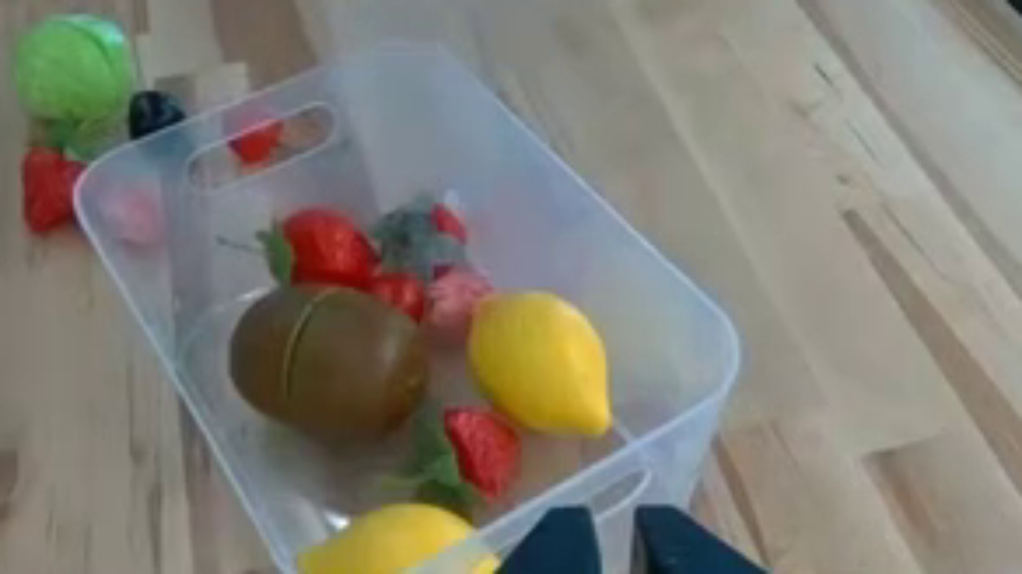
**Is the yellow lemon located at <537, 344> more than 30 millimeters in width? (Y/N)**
Y

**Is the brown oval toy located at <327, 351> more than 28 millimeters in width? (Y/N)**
Y

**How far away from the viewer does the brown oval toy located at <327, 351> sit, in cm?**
Approximately 35.6 centimeters

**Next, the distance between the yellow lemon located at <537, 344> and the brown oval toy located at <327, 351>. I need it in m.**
Approximately 0.070 meters

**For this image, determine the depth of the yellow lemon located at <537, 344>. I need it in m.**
Approximately 0.331 meters

